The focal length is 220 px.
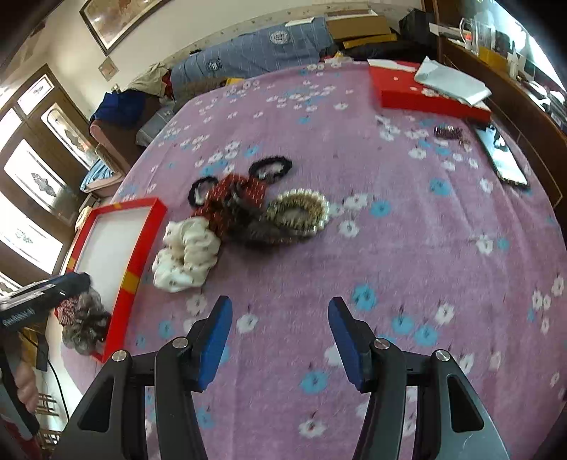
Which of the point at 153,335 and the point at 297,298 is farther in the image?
the point at 153,335

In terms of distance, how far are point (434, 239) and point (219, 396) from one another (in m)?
0.263

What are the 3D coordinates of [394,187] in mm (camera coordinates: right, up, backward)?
(132, 65, -221)

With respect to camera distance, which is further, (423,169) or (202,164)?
(202,164)

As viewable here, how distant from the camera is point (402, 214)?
203mm

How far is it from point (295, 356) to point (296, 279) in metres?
0.072

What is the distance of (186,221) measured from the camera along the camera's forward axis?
230 mm

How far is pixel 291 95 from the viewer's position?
0.398 metres

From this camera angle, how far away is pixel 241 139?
352 mm

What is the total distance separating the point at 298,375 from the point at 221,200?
20.2 cm

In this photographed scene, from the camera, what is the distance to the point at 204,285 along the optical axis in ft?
0.754

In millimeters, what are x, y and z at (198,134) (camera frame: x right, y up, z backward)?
(-183, 248, -422)

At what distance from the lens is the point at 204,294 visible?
0.225m

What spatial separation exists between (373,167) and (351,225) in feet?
0.301

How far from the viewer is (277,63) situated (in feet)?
3.700

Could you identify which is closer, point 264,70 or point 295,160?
point 295,160

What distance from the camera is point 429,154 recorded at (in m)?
0.227

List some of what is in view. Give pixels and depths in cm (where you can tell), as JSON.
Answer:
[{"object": "red box", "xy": [419, 96], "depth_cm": 25.1}, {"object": "red-rimmed tray", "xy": [137, 254], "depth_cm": 26.1}, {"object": "phone", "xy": [503, 159]}, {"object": "white scrunchie", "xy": [186, 253], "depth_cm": 22.1}, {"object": "gold beaded bracelet", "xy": [299, 212]}, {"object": "purple flowered worktop", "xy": [407, 247], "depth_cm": 18.6}]
